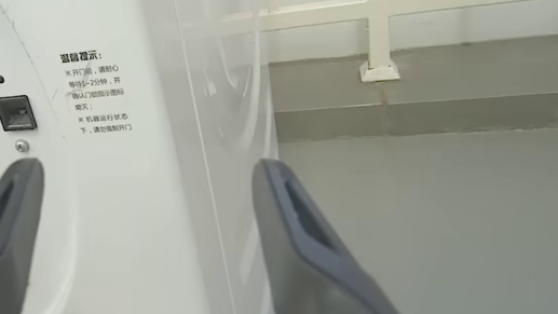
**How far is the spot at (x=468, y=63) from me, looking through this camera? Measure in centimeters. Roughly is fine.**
Its depth is about 118 centimeters.

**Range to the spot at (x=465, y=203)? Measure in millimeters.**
Its depth is about 962 millimeters.

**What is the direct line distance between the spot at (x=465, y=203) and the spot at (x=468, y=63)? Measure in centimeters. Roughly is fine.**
Approximately 35 centimeters.

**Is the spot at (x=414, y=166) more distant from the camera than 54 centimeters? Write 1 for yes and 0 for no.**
1

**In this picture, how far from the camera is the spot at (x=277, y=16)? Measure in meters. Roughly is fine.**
Somewhere near 1.08 meters.

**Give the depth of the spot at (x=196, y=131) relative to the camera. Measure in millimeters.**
Close to 319 millimeters.

